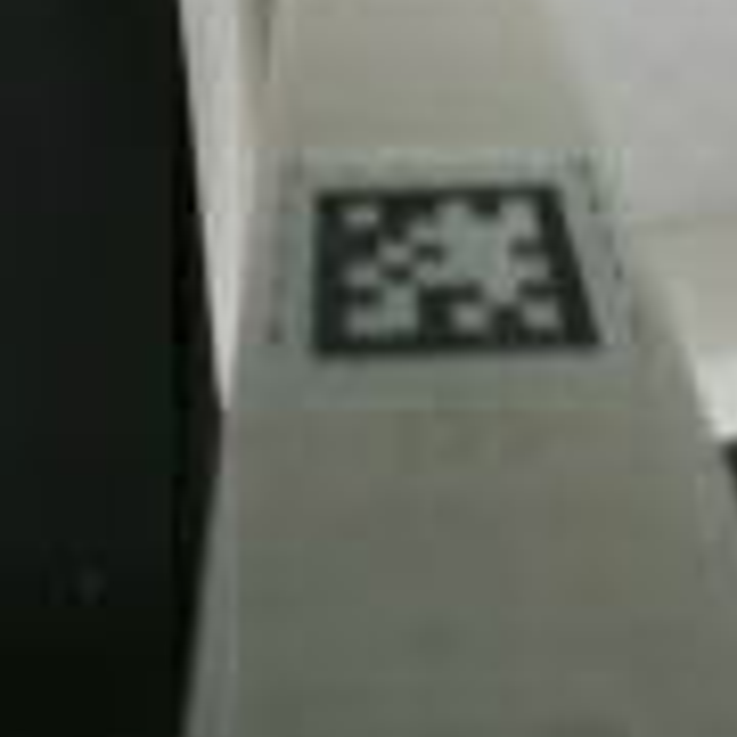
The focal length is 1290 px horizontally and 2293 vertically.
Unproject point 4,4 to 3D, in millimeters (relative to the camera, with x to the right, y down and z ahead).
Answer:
(-50, -28, 177)

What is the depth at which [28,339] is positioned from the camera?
0.619ft

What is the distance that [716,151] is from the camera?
182mm

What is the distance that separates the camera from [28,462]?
19.3cm

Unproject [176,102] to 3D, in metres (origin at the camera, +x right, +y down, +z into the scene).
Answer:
(-0.027, -0.021, 0.181)

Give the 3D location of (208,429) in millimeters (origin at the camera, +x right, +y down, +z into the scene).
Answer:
(-24, 5, 193)

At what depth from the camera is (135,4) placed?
177 mm

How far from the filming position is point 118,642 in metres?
0.201

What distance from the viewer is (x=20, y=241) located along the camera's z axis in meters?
0.185

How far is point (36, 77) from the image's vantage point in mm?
179

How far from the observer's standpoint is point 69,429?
0.630 ft

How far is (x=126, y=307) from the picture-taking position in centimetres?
18.8
